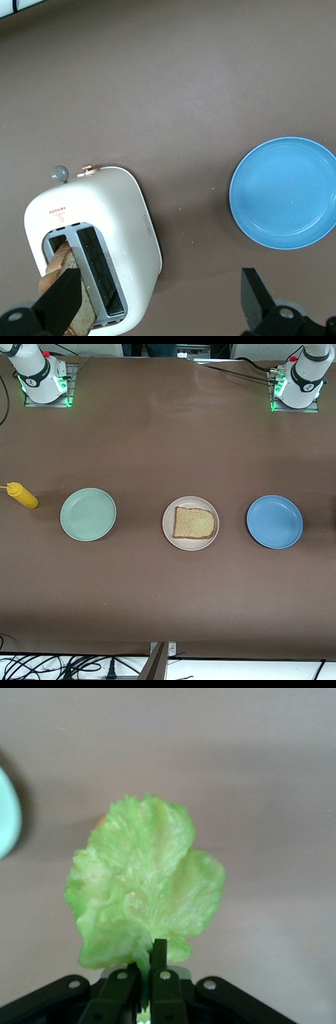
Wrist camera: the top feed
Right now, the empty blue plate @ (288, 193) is 37.8cm from the gripper tips.
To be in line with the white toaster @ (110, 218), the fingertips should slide 7.9cm to the left.
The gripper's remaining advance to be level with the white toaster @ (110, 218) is 18.6cm.
